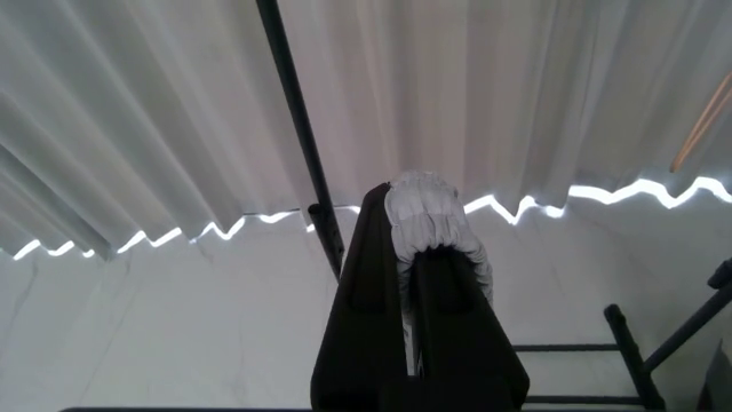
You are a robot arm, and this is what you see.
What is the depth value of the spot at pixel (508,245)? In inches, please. ~53.6 inches.
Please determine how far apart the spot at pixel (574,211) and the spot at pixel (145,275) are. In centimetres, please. ~172.0 centimetres.
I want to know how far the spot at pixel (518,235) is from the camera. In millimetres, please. ~1385 millimetres.
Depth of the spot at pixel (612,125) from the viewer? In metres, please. ~1.216 metres.
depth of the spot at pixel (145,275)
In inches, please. ~59.2 inches.
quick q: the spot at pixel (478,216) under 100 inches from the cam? Yes.
